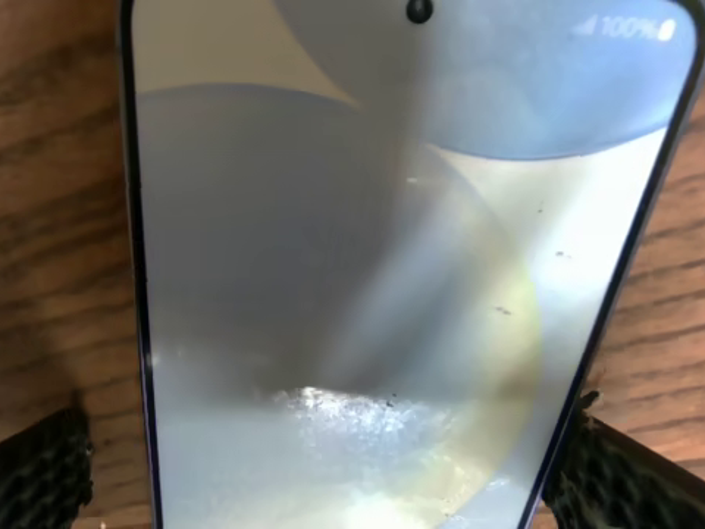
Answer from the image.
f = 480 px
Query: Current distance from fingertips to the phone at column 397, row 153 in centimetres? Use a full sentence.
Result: The straight-line distance between the gripper tips and the phone at column 397, row 153 is 5.8 cm.
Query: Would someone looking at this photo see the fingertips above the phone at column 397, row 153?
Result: No.
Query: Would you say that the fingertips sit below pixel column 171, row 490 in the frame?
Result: No.
